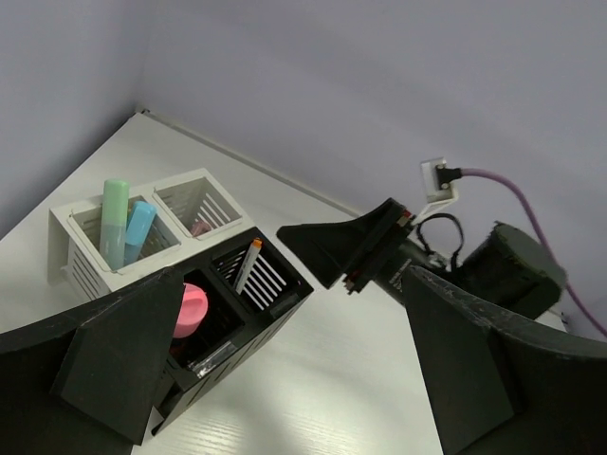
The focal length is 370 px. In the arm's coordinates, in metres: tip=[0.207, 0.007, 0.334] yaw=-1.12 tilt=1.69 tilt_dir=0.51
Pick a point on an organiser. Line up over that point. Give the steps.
Organiser: at (237, 332)
Spot straight below the gripper: below the image
Gap right in the image ≈ 0.034 m
Gap up in the image ≈ 0.093 m
Image right, in the arm's axes = (cos(yaw), sin(yaw)) = (cos(-1.12), sin(-1.12)) = (0.436, -0.900)
Image up, in the arm's axes = (-sin(yaw), cos(yaw)) = (0.900, 0.436)
Move = gap right · image right + gap up · image up = 0.034 · (0.436, -0.900) + 0.093 · (0.900, 0.436) = (0.099, 0.010) m
New position = tip + move = (0.207, 0.007) + (0.099, 0.010) = (0.306, 0.017) m
Distance to move = √(0.099² + 0.010²) = 0.100 m
Already lined up (within 0.02 m)? 0.100 ≥ 0.02, so no
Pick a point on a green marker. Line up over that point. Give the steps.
Green marker: at (114, 223)
Spot straight below the gripper: below the image
Gap right in the image ≈ -0.107 m
Gap up in the image ≈ 0.174 m
Image right, in the arm's axes = (cos(yaw), sin(yaw)) = (cos(-1.12), sin(-1.12)) = (0.436, -0.900)
Image up, in the arm's axes = (-sin(yaw), cos(yaw)) = (0.900, 0.436)
Move = gap right · image right + gap up · image up = -0.107 · (0.436, -0.900) + 0.174 · (0.900, 0.436) = (0.110, 0.172) m
New position = tip + move = (0.207, 0.007) + (0.110, 0.172) = (0.317, 0.179) m
Distance to move = √(0.110² + 0.172²) = 0.204 m
Already lined up (within 0.02 m)? 0.204 ≥ 0.02, so no
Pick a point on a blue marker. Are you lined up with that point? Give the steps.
Blue marker: at (137, 232)
Spot straight below the gripper: below the image
Gap right in the image ≈ -0.085 m
Gap up in the image ≈ 0.181 m
Image right, in the arm's axes = (cos(yaw), sin(yaw)) = (cos(-1.12), sin(-1.12)) = (0.436, -0.900)
Image up, in the arm's axes = (-sin(yaw), cos(yaw)) = (0.900, 0.436)
Move = gap right · image right + gap up · image up = -0.085 · (0.436, -0.900) + 0.181 · (0.900, 0.436) = (0.126, 0.155) m
New position = tip + move = (0.207, 0.007) + (0.126, 0.155) = (0.333, 0.162) m
Distance to move = √(0.126² + 0.155²) = 0.200 m
Lined up (within 0.02 m)? 0.200 ≥ 0.02, so no
